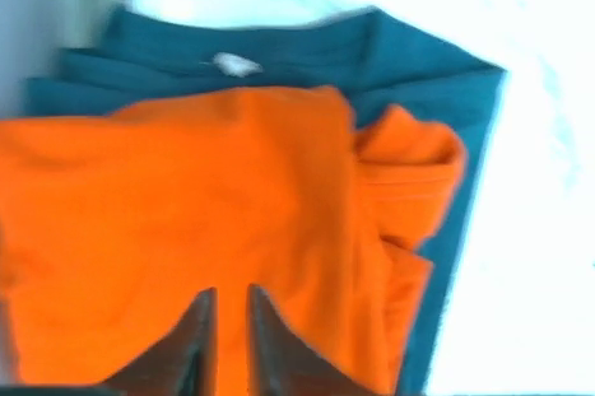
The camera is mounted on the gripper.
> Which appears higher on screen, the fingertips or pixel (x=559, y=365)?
The fingertips
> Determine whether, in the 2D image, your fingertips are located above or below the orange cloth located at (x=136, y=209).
Below
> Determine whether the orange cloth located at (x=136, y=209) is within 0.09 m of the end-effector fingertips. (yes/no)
No
